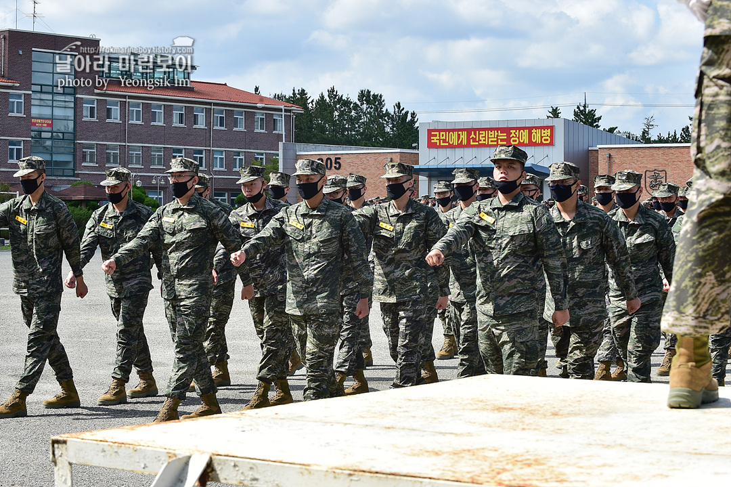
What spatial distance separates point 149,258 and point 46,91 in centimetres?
5901

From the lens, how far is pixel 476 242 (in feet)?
24.5

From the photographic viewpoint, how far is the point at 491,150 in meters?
47.5

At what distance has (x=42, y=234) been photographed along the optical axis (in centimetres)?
857

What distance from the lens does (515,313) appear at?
7.09 metres

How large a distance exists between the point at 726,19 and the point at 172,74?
70928 millimetres

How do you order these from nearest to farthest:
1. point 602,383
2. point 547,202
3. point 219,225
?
1. point 602,383
2. point 219,225
3. point 547,202

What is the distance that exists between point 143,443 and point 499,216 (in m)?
4.89

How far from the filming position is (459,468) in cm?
251

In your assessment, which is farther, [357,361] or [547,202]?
[547,202]

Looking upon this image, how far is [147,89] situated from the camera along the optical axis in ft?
221

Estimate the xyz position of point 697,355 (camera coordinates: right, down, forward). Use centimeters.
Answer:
(133, 45, 343)

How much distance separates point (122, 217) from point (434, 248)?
4591 mm

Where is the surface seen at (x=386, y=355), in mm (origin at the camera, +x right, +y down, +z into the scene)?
(289, 1575, 12016)

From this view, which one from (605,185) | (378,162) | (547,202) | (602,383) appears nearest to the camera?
(602,383)

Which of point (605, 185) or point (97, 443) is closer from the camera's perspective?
point (97, 443)

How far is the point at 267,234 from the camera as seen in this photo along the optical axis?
7.99 metres

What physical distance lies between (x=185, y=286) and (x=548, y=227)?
3241 mm

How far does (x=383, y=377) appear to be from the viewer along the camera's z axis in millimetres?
10305

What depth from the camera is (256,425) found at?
329cm

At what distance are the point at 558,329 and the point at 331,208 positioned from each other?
109 inches

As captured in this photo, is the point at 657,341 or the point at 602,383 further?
the point at 657,341

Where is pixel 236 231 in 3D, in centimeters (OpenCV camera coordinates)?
(-121, -11, 807)
